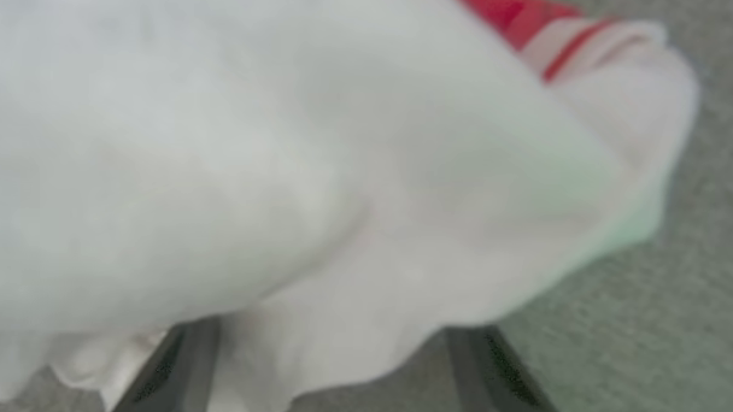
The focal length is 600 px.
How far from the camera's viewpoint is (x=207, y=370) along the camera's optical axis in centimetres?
8.8

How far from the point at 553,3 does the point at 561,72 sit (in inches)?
0.43

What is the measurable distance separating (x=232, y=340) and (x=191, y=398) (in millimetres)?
14

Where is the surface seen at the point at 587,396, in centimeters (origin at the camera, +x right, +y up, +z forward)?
(3.6, -3.1, 9.5)

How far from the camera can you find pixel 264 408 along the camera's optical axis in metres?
0.09

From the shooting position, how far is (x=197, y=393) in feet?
0.27

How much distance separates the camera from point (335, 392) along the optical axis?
3.53 inches

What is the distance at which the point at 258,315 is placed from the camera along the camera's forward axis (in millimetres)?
93

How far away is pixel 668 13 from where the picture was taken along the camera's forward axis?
0.10 m

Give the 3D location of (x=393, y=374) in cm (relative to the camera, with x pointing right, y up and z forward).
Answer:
(0.4, -2.7, 9.2)

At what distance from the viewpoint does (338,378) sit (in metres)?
0.09

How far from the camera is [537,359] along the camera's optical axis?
3.69 inches

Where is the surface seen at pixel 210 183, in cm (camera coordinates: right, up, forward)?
(-2.4, 0.3, 8.9)

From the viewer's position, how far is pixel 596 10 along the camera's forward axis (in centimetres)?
9.4
